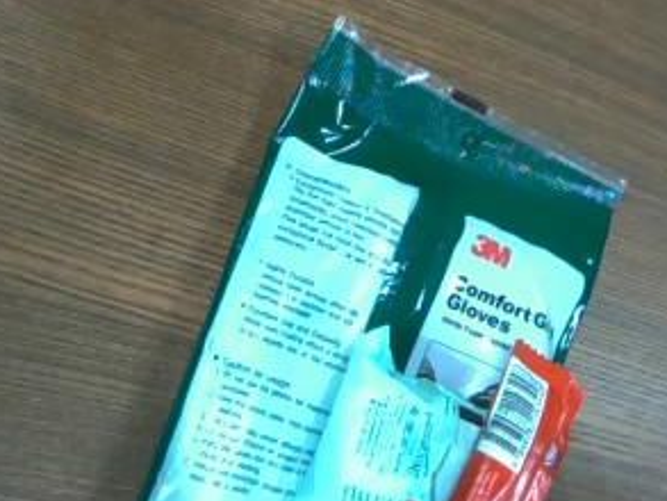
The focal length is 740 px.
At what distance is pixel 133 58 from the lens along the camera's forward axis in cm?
24.5

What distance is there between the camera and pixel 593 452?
299mm

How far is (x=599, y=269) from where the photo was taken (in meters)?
0.29

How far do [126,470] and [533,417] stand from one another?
0.13m

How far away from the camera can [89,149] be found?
0.24 meters

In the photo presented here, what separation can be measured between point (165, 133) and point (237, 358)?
7.9cm

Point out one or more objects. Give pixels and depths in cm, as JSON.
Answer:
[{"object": "glove packet", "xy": [497, 299], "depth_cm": 26.9}]

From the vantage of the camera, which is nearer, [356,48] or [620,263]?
[356,48]

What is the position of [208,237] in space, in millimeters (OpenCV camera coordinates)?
(-43, -5, 251)

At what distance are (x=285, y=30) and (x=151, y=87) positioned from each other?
0.05 meters

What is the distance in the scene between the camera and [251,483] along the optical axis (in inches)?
9.24

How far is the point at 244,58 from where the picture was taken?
259 millimetres

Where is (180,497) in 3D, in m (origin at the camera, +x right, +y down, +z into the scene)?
(-0.046, 0.074, 0.229)

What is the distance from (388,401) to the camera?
0.749 feet

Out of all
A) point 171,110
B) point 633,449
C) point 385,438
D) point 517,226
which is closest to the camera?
point 385,438

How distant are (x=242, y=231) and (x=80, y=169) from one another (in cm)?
5.6

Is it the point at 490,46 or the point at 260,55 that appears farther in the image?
the point at 490,46

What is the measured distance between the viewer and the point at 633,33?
321 mm
